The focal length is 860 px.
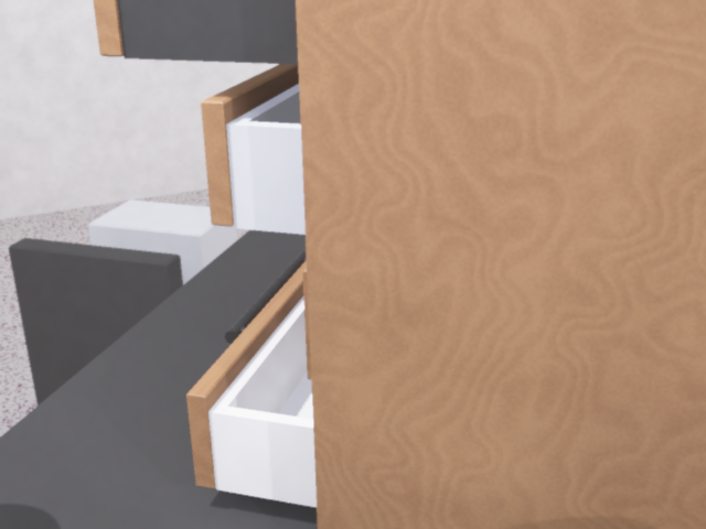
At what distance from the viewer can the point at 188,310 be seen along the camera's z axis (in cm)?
78.6

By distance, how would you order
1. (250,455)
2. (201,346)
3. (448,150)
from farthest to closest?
(201,346) → (250,455) → (448,150)

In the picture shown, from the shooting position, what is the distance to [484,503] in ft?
1.420

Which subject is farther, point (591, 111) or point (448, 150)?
point (448, 150)

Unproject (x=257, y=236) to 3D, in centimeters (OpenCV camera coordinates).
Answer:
(-10.6, -3.1, 95.8)

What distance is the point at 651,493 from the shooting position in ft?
1.325

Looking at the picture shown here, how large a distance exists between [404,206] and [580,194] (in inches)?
3.01

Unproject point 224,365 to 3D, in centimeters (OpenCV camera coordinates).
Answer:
(-7.8, 6.1, 52.3)

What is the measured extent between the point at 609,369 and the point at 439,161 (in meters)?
0.121

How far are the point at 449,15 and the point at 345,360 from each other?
0.563 ft

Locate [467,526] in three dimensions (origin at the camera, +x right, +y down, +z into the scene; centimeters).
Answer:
(5.8, 13.4, 44.1)

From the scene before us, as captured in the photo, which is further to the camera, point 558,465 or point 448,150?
point 558,465

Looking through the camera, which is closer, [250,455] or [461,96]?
[461,96]

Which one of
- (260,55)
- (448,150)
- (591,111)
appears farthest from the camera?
(260,55)

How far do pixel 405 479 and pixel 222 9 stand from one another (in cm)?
24.9

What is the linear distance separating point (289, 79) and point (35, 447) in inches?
12.09

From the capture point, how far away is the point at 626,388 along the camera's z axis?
388 millimetres

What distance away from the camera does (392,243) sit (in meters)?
0.393

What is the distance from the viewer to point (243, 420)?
1.613ft

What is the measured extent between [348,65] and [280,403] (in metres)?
0.291

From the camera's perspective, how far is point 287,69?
0.498 metres

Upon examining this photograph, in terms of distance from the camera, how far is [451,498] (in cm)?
43.8

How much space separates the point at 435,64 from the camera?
14.05 inches
